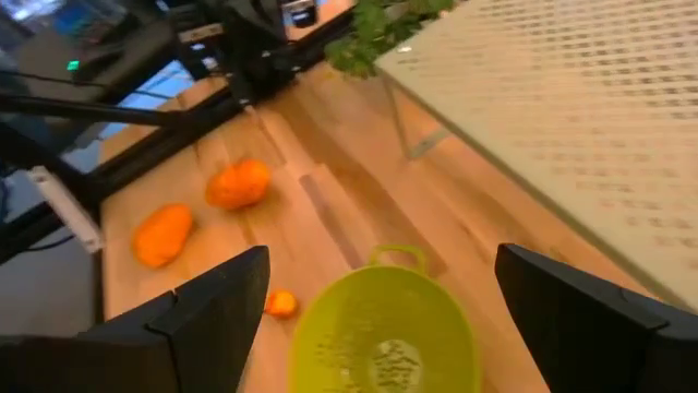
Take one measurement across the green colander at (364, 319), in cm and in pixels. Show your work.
True size ~ 13.8 cm
Opposite edges: (301, 319), (465, 319)
Apparent size = 465 - 301 = 164 px
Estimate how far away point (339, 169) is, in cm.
49.0
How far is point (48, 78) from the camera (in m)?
0.76
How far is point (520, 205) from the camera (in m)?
0.38
